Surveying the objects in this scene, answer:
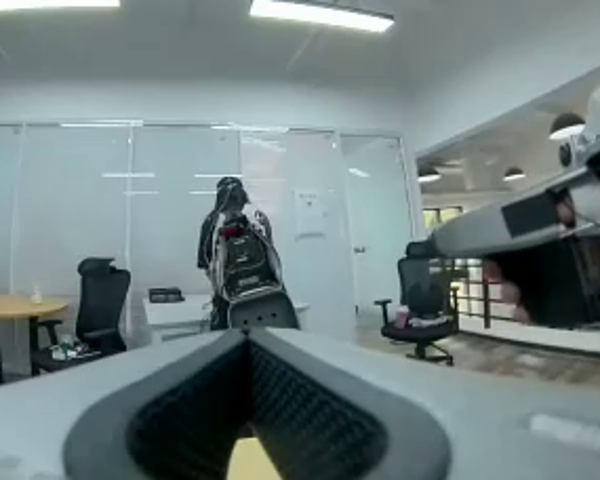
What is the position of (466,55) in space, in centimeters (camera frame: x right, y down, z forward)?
(174.3, -172.9, 275.4)

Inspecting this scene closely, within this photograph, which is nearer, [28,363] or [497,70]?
[28,363]

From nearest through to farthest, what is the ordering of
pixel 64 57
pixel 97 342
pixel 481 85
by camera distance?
pixel 97 342, pixel 64 57, pixel 481 85

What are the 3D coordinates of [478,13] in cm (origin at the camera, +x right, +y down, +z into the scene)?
(185.2, -205.4, 248.9)

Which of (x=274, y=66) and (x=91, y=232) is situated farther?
(x=274, y=66)

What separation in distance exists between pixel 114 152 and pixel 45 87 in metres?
0.98

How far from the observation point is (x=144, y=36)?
2417 mm

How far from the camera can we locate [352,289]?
323.6cm

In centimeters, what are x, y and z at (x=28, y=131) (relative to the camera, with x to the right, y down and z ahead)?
(-236.2, -86.4, 204.1)

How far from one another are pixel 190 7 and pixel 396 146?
8.758ft

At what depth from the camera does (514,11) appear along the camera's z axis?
217.0 cm

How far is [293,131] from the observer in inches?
119.06

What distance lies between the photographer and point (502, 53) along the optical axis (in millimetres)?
2404

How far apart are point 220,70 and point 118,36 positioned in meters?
1.09

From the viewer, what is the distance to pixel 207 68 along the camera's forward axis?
2.68m

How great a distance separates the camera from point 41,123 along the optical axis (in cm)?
207.5

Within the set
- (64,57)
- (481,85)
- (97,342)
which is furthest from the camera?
(481,85)

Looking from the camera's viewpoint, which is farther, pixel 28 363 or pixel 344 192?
pixel 344 192

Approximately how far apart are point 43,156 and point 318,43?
3.08m

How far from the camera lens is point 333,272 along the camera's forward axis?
315.1cm

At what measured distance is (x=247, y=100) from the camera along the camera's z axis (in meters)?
2.84

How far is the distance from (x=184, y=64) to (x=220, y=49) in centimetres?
41.4

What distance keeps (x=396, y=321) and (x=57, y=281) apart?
265.8 centimetres
